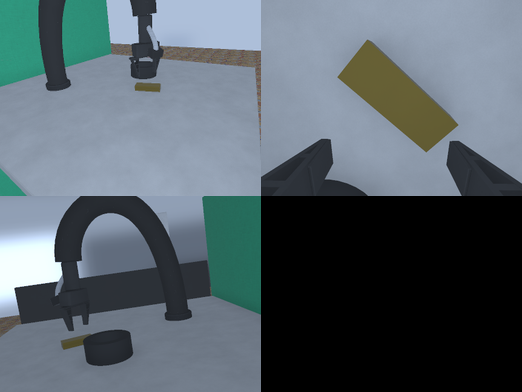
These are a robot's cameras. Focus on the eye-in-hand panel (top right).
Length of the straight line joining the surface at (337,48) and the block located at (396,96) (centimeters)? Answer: About 5.9 centimeters.
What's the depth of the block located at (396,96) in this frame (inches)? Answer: The depth is 4.1 inches.
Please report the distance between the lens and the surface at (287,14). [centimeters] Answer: That's 10.9 centimeters.
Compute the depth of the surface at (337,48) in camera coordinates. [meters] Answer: I'd say 0.114 meters.
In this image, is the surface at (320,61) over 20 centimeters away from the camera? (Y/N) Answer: N.
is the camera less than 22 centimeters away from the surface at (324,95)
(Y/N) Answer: Y.
